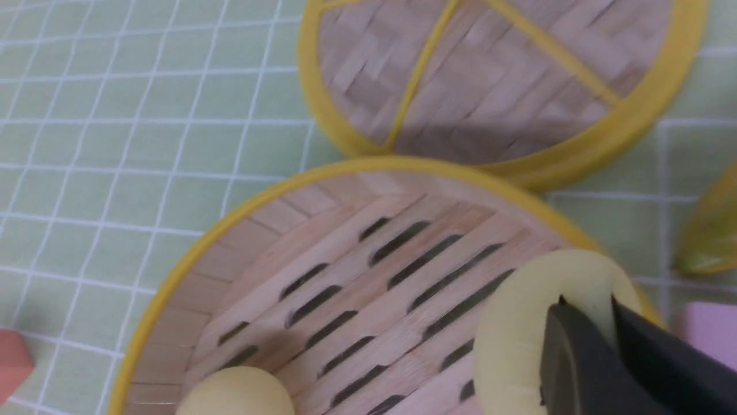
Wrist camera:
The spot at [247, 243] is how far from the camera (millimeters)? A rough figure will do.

248 millimetres

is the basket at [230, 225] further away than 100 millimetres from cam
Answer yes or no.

yes

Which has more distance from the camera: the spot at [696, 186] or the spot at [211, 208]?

the spot at [211, 208]

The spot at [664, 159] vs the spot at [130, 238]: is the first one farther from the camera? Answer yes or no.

no

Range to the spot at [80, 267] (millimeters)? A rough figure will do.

362 millimetres

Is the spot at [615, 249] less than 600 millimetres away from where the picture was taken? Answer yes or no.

yes

